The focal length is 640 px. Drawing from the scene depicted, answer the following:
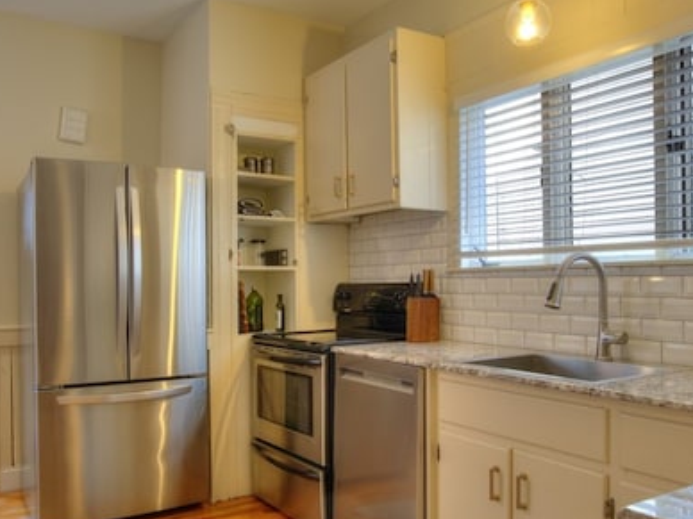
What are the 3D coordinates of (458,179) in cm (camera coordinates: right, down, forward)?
(54, -38, 309)

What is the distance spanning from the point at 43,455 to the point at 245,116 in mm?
2013

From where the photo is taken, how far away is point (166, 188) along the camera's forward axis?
319 cm

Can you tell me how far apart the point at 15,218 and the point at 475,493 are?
2.98 meters

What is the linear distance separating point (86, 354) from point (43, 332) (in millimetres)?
215

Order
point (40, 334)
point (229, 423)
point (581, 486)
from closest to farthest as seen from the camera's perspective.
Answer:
1. point (581, 486)
2. point (40, 334)
3. point (229, 423)

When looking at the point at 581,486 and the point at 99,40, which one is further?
the point at 99,40

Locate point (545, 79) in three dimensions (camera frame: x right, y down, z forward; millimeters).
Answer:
(807, -729, 2637)

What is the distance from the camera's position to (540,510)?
1923mm

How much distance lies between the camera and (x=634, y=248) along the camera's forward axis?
7.65ft

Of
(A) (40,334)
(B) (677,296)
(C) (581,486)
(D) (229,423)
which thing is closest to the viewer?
(C) (581,486)

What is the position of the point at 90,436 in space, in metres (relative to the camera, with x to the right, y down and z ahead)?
(-1.23, 0.85, 2.98)

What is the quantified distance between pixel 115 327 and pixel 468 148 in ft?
6.24

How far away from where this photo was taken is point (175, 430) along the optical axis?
318 centimetres

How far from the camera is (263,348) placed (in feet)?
11.2

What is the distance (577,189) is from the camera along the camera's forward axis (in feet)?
8.47

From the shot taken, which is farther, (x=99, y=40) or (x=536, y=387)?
(x=99, y=40)

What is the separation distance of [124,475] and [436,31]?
2.68 m

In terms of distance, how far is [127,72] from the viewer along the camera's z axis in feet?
13.3

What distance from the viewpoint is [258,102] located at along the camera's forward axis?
11.8 feet

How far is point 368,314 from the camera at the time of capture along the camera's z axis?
3484 millimetres

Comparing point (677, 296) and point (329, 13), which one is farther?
point (329, 13)

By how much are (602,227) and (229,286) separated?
76.2 inches
